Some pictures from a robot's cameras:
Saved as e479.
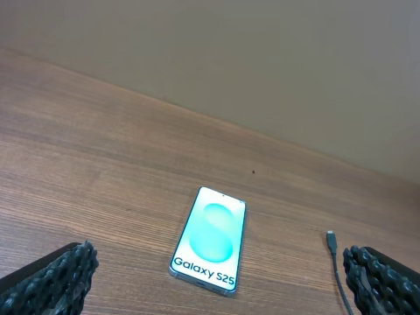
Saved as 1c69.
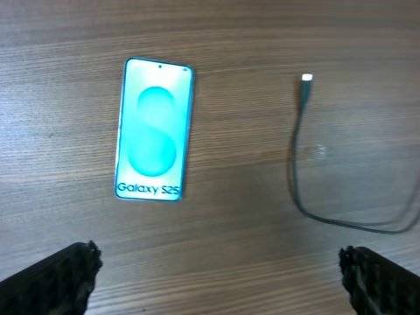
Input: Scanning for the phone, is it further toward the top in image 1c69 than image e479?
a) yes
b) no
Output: a
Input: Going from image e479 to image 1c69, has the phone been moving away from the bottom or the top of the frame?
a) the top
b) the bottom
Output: b
